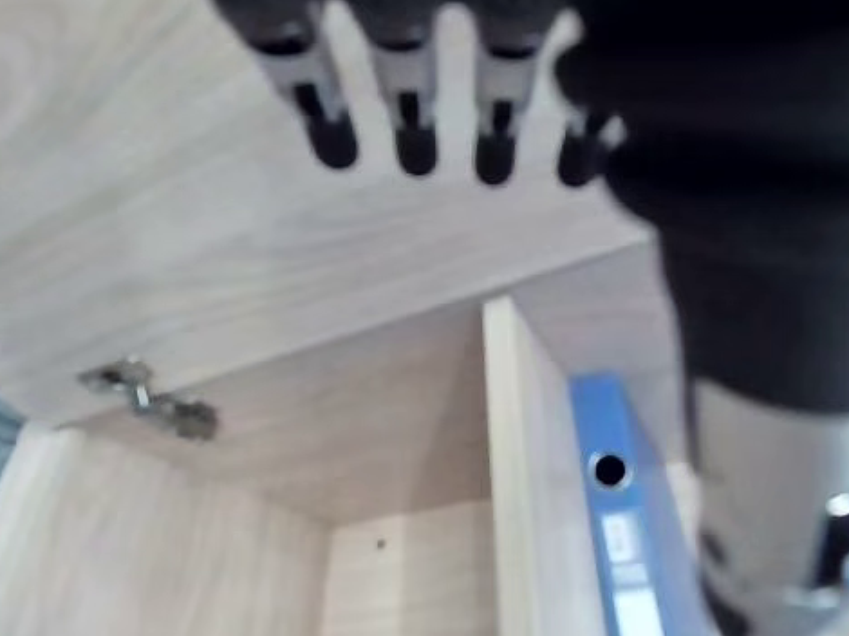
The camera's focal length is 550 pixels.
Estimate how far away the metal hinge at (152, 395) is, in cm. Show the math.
Physical size ~ 9.8 cm
Edges: (101, 367), (218, 432)
Apparent size = sqrt((218 - 101)**2 + (432 - 367)**2) = 134 px
Distance = focal length * physical size / apparent size = 550 * 9.8 / 134 = 40.2 cm
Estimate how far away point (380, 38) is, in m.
0.086
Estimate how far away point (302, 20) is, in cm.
7.9
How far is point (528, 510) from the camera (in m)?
0.247
